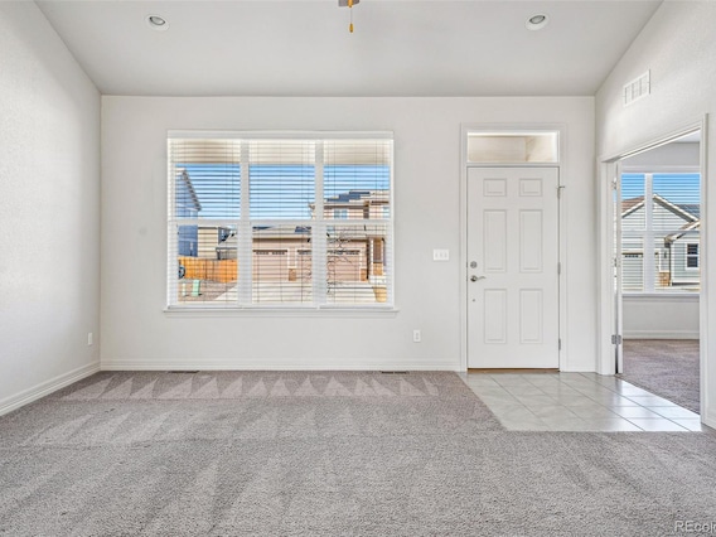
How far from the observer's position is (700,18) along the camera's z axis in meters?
3.04

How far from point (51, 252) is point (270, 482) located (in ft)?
9.65

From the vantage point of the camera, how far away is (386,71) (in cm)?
403

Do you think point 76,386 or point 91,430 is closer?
point 91,430

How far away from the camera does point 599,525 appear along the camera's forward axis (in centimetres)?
178

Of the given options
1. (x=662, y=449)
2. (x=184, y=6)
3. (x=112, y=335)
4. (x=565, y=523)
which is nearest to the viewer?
(x=565, y=523)

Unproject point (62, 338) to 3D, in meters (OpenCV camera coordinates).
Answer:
(-2.70, 0.64, 3.76)

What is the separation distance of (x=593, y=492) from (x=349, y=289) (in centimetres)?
285

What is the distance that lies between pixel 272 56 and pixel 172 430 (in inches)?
129

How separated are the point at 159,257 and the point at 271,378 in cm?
175

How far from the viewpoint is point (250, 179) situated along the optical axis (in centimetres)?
444

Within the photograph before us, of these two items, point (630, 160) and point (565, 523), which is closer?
point (565, 523)

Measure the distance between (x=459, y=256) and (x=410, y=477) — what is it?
2.65m

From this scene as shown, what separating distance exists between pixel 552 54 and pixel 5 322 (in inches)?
201

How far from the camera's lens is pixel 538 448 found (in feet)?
8.31

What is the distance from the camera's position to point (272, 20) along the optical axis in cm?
354

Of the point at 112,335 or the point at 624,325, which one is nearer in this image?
the point at 112,335

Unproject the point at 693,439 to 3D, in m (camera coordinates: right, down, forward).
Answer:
(2.15, 1.09, 2.68)

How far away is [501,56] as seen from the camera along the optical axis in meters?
3.88

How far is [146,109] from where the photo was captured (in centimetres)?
435

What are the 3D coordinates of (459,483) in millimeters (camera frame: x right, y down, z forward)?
(513, 1089, 2112)

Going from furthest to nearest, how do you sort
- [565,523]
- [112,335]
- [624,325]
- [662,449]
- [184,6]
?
[624,325] > [112,335] > [184,6] > [662,449] > [565,523]

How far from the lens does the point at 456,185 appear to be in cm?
440
